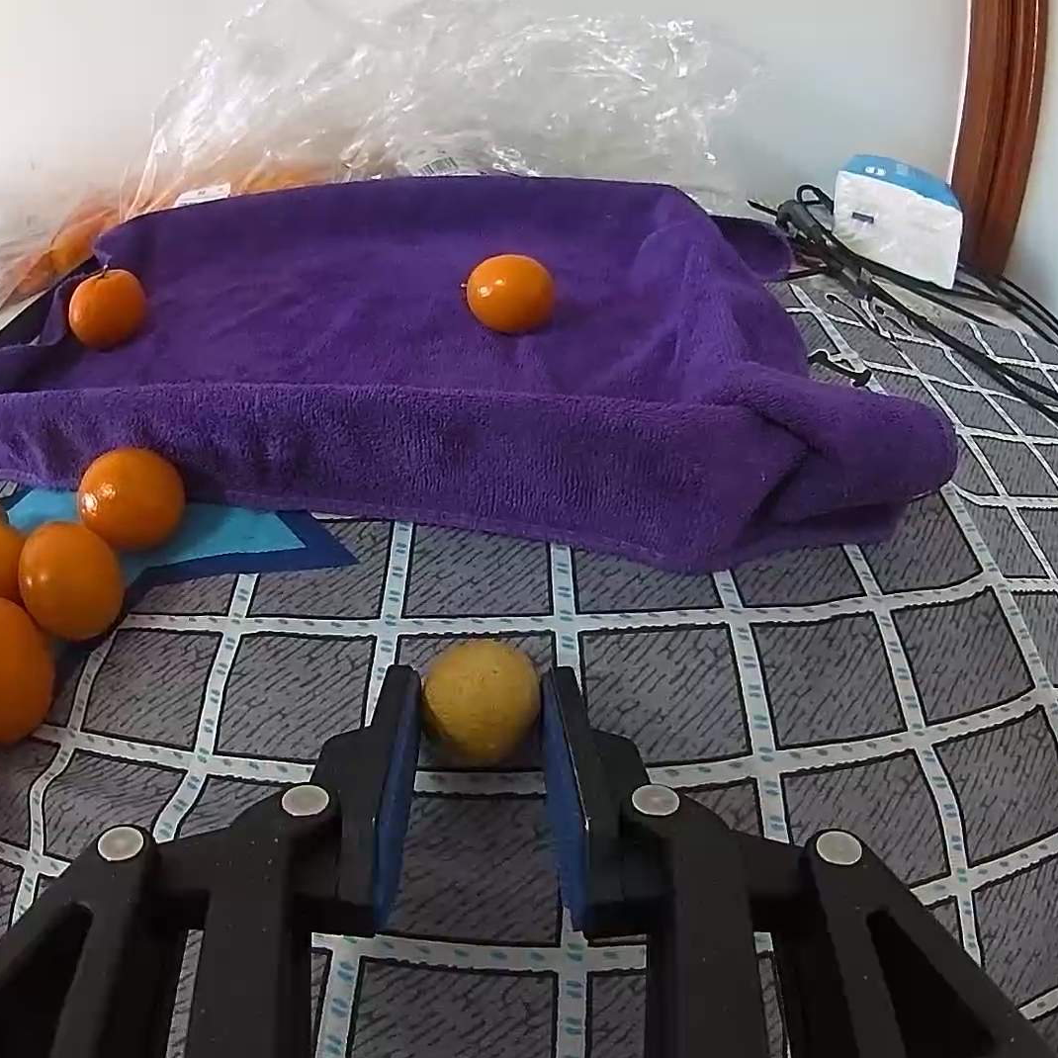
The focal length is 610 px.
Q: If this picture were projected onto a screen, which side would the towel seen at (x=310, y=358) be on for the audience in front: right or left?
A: left
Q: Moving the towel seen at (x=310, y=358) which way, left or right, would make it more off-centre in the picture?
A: left
